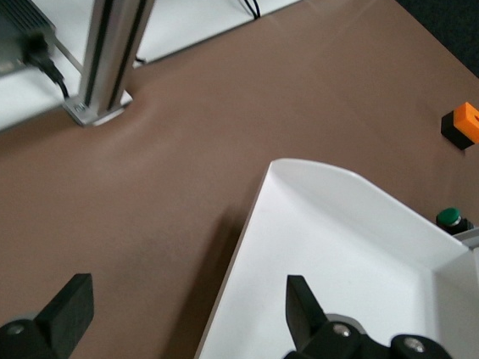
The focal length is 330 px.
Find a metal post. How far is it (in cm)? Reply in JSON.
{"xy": [111, 47], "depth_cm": 31.7}
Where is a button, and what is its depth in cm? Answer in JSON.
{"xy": [448, 216], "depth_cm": 58.3}
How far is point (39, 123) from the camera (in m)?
0.371
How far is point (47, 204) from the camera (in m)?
0.333
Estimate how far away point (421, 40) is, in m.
1.079
